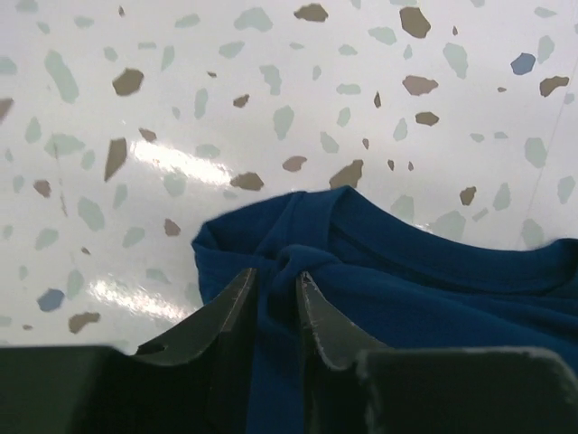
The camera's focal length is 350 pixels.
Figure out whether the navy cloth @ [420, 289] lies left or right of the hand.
right
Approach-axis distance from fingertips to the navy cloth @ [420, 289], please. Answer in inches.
0.9
